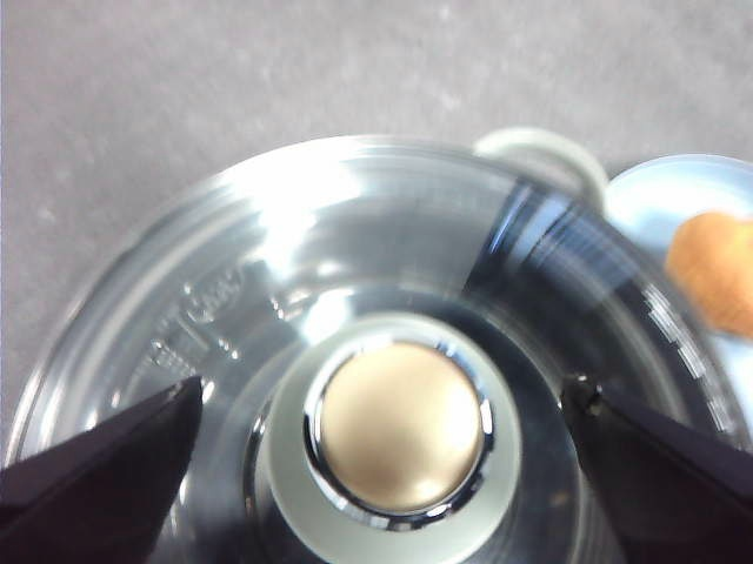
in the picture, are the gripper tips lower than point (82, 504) no
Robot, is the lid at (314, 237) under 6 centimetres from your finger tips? no
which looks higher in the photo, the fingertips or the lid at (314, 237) the lid at (314, 237)
